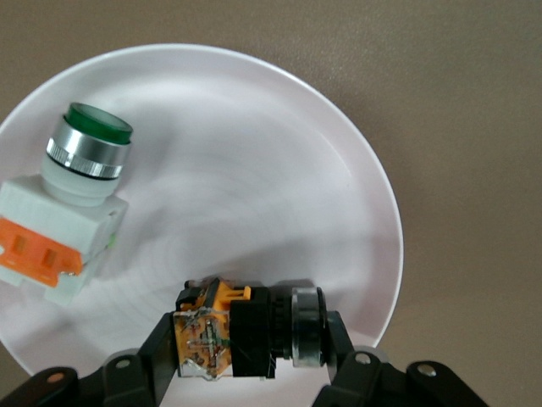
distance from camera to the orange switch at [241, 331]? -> 13.6 cm.
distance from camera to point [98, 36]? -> 13.0 cm.
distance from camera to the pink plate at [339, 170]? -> 14.4 cm.
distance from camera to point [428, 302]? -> 16.9 cm.
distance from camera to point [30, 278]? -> 12.9 cm.
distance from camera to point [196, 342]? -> 13.8 cm.
